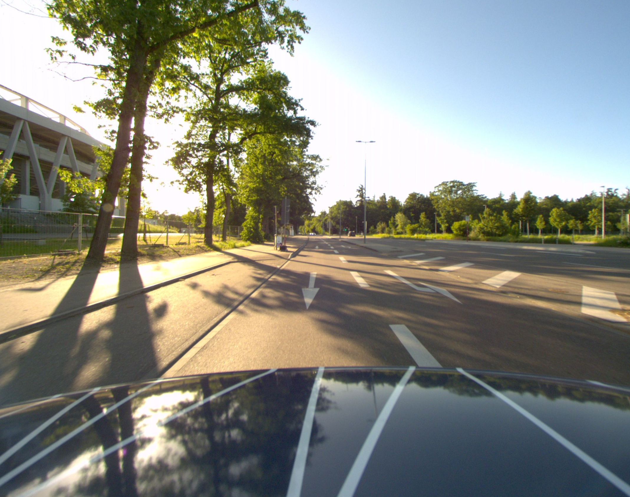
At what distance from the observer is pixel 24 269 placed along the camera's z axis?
9225 mm

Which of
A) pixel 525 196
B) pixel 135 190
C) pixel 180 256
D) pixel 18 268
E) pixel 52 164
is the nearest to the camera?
pixel 18 268

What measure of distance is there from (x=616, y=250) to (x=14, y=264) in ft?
108

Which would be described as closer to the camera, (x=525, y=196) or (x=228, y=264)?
(x=228, y=264)

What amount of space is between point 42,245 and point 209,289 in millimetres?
19288

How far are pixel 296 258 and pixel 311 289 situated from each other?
29.8 ft

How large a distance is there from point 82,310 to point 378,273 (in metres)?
8.63

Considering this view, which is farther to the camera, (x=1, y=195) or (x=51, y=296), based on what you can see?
(x=1, y=195)

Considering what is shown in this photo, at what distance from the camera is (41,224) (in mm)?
43652

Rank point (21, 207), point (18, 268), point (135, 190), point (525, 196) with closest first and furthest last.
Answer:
point (18, 268) < point (135, 190) < point (525, 196) < point (21, 207)

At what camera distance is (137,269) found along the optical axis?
10.4m

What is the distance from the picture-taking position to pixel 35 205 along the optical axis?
5213 centimetres

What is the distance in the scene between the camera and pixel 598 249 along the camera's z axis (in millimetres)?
18375

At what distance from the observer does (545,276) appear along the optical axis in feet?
29.8

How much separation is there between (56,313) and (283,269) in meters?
7.78

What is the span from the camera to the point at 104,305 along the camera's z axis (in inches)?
227

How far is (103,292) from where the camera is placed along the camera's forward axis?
6725 millimetres

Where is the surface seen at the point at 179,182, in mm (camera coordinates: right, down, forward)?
(-10027, -4948, 19979)

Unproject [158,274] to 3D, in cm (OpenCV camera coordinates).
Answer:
(-543, 87, 957)

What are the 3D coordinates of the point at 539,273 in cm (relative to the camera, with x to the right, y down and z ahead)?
(813, 90, 955)

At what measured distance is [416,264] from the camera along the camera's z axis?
12593mm

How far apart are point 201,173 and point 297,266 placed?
13004 millimetres

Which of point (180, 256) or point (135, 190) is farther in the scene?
point (180, 256)
